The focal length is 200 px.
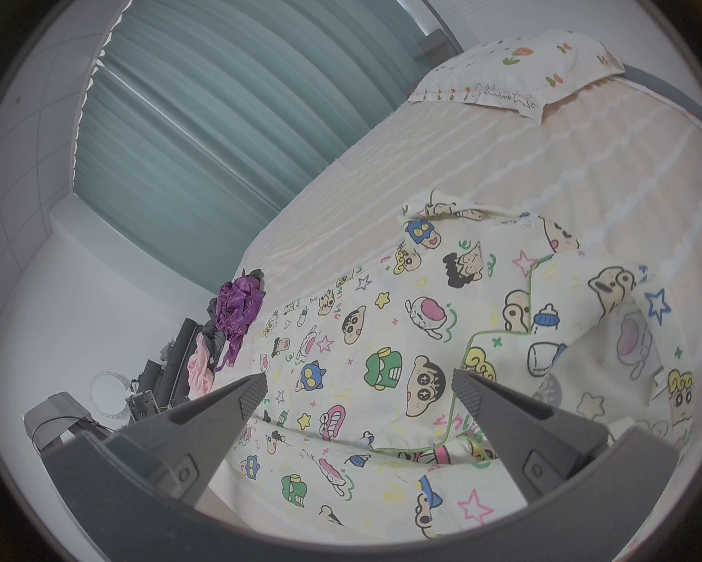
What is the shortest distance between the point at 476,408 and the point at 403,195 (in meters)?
0.36

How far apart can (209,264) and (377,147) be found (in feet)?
6.92

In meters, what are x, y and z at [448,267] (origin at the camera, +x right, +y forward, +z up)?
(0.110, 0.209, 0.015)

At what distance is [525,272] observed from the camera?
0.13 meters

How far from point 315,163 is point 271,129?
393 mm

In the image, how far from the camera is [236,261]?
1.89m

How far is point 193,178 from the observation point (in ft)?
4.06

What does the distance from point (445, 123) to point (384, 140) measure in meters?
0.29

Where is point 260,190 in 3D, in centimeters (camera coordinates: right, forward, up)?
(-71.6, 139.7, 70.6)

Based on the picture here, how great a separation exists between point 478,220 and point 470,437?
19.3 cm

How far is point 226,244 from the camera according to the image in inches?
68.04

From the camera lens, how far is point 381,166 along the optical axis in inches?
20.00

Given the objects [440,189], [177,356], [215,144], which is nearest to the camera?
[440,189]

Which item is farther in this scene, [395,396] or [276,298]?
[276,298]

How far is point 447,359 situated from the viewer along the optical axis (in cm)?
15.5

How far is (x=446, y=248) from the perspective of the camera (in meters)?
0.22

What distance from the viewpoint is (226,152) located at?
115.8 cm

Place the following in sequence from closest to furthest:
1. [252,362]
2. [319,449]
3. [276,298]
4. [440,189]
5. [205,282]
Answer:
[319,449]
[440,189]
[252,362]
[276,298]
[205,282]

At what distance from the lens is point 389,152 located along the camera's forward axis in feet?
1.72

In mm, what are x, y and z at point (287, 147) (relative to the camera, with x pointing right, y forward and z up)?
(-444, 1187, 928)

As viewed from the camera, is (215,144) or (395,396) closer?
(395,396)

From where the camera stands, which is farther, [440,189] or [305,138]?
[305,138]

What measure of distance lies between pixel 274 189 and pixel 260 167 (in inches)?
7.60
